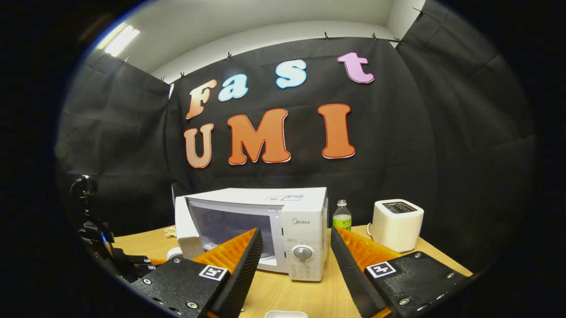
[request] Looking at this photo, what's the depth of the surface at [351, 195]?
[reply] It's 66.3 centimetres away.
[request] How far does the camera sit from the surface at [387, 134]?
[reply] Depth: 62.3 centimetres.
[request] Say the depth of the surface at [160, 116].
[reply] The surface at [160, 116] sits about 95.6 centimetres away.
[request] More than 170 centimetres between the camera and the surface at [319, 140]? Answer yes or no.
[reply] no
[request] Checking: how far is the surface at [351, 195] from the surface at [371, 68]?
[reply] Somewhere around 77.7 centimetres.
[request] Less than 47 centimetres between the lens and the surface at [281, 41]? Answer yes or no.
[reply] no
